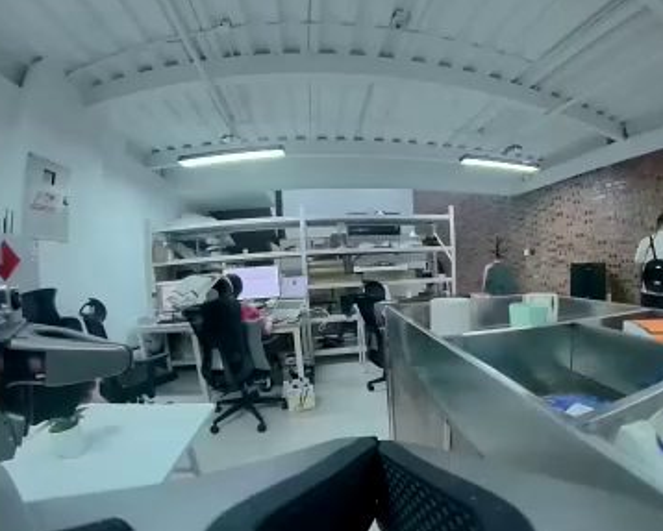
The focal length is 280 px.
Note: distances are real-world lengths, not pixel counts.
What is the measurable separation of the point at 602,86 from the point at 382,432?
346.4cm

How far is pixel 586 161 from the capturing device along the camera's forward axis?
2717mm

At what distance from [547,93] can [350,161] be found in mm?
2619

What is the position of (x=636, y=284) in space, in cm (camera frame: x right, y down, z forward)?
(336.9, 8.4, 203.4)

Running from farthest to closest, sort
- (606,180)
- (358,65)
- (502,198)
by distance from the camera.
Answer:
(502,198)
(606,180)
(358,65)

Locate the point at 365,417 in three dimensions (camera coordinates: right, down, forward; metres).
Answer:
(0.247, 1.209, 2.014)

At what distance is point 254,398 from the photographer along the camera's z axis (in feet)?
7.414

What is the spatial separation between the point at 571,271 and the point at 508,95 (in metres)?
2.095

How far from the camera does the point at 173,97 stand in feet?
7.842

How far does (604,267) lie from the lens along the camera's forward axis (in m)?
2.232

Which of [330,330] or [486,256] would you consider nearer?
[330,330]

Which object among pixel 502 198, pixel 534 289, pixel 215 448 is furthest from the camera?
pixel 502 198

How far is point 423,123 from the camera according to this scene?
9.955 ft

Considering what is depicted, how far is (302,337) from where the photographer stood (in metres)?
3.266

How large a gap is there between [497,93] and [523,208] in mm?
2800

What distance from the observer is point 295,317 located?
254.8cm

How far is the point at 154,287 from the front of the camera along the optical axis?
3.294 m

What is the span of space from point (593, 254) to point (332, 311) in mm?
3538

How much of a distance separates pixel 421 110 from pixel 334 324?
9.347 ft

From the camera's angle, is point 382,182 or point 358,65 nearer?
point 358,65

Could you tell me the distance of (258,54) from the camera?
1978mm

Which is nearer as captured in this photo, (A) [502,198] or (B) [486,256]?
(A) [502,198]

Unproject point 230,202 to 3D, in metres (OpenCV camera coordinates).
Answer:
(-1.734, -1.090, 4.794)
